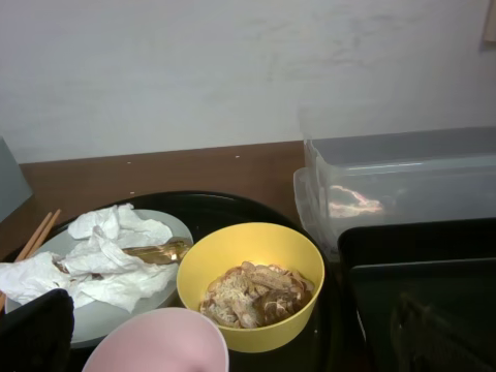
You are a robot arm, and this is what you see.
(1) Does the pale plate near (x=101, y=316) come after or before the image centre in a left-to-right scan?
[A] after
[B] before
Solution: B
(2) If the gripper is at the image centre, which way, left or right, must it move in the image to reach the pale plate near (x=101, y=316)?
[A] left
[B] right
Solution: A
